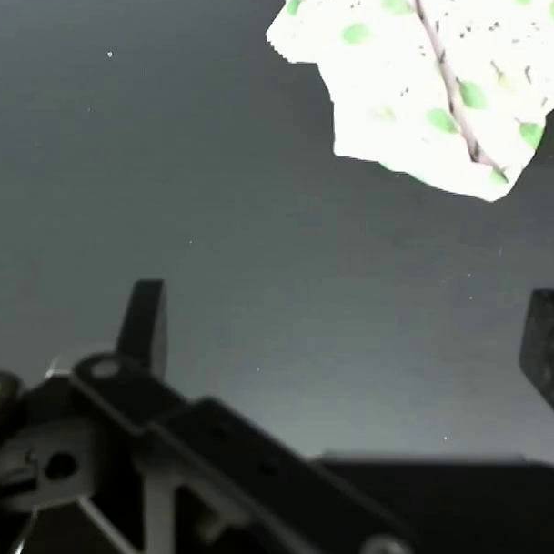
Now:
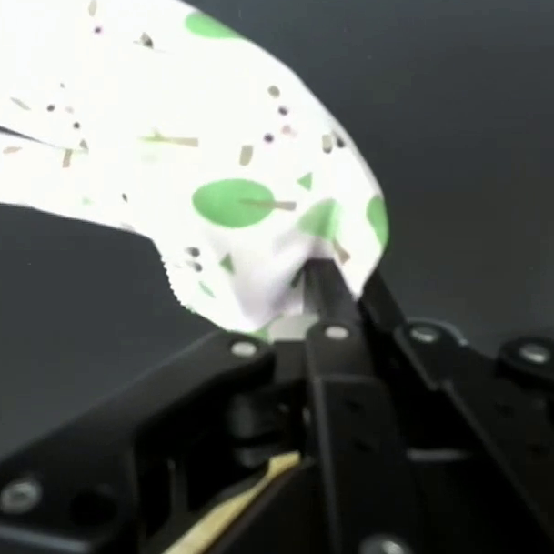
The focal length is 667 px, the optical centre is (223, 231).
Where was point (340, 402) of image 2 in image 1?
on the gripper
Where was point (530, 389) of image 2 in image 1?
on the gripper
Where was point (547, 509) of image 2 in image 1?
on the gripper
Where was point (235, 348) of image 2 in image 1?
on the gripper
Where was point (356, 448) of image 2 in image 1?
on the gripper
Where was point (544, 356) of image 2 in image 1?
on the gripper
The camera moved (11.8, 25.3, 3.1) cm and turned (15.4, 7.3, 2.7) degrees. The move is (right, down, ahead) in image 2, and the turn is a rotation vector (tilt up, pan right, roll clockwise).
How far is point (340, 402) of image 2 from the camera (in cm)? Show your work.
Match in image 1: it moves with the camera, so can't triangulate
Depth by eye ≈ 9.9 cm
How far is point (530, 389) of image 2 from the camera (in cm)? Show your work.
Match in image 1: it moves with the camera, so can't triangulate
Depth by eye ≈ 11.5 cm
